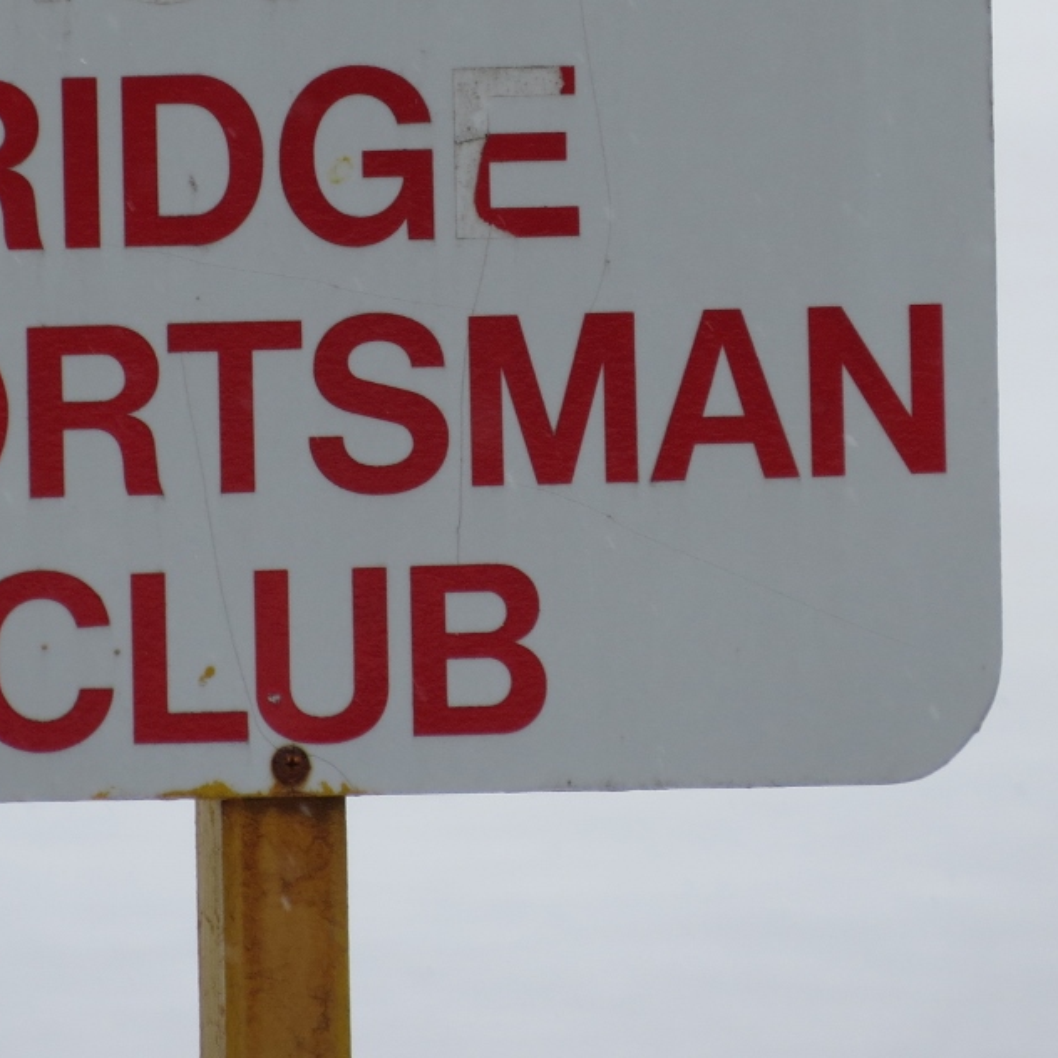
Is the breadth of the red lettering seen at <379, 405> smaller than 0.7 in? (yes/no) no
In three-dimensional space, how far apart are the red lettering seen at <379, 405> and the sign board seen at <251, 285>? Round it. 2 in
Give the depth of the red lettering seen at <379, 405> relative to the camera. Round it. 38 in
